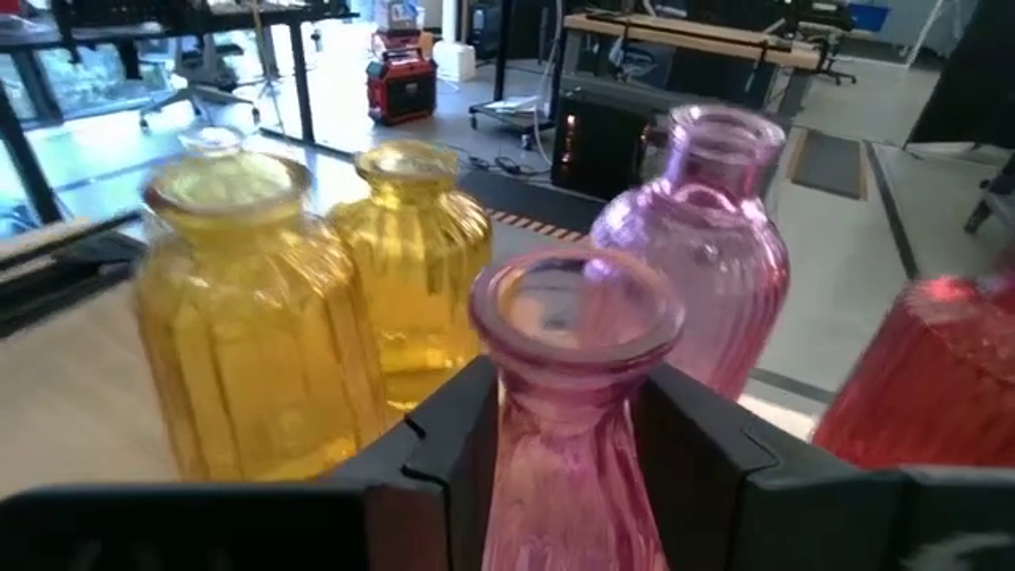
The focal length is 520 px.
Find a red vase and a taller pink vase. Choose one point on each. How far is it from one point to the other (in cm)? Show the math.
Red vase: pixel (938, 381), depth ≈ 13.6 cm
Taller pink vase: pixel (722, 238), depth ≈ 13.7 cm
Gap in the image plane ≈ 7.0 cm
Depth gap = 13.7 - 13.6 = 0.1 cm
Straight-line distance = sqrt(gap in the image plane^2 + depth gap^2) = sqrt(7.0^2 + 0.1^2) = 7.0 cm
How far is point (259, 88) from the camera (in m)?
3.513
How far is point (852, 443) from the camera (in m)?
0.164
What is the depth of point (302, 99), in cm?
302.4
